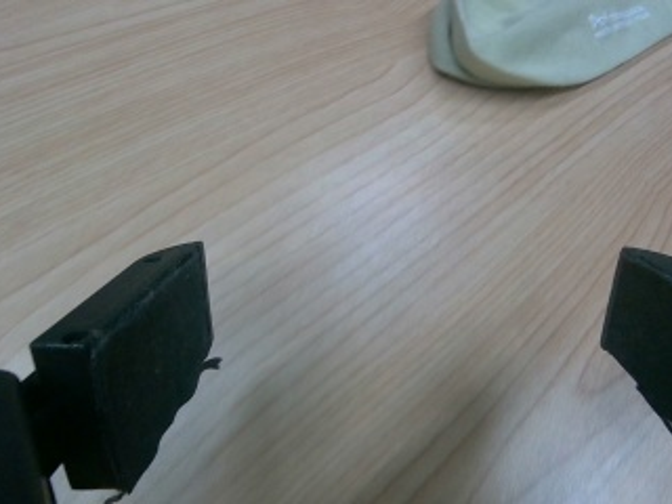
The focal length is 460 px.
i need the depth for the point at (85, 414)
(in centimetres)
6.4 cm
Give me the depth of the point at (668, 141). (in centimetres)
17.0 cm
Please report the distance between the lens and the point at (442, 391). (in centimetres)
11.9 cm
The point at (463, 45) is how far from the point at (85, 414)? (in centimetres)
17.5 cm
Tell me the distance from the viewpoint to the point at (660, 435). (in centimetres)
11.5 cm
